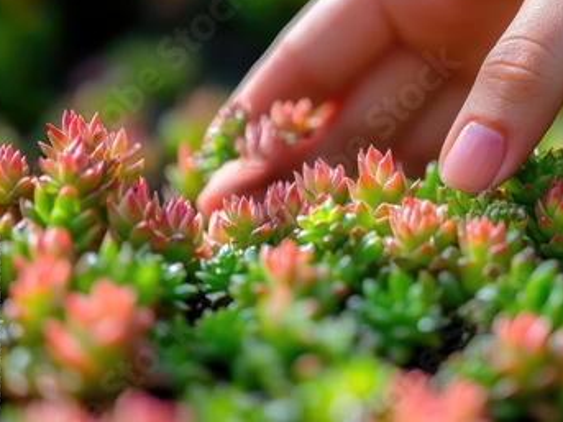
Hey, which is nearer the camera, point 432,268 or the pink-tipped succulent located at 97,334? the pink-tipped succulent located at 97,334
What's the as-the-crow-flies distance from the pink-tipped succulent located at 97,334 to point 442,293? 7.7 cm
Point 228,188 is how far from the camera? 41.7 cm
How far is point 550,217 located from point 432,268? 3.6 cm
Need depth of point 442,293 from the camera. 32.1 cm
